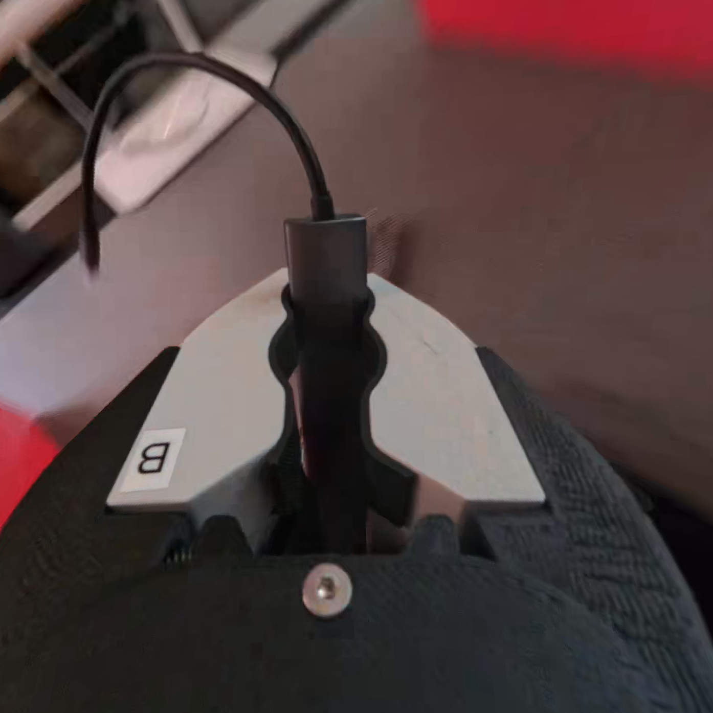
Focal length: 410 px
How far is the dark grey hub @ (325, 254) from me, looking through this camera? [cm]
10.5
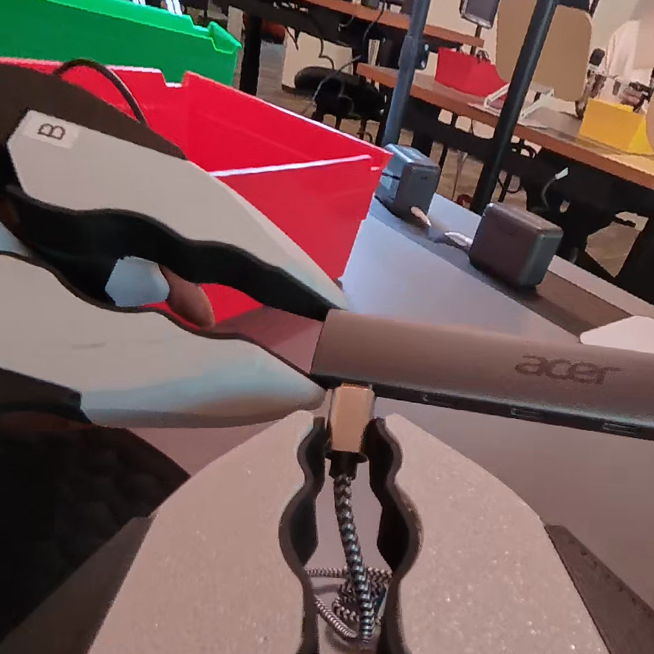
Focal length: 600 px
How far is the silver plug @ (349, 411) from me, looking through this camera? [cm]
13.7
